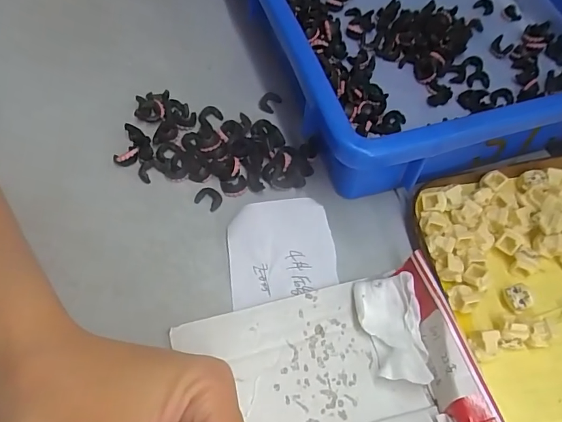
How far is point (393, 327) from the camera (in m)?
0.217
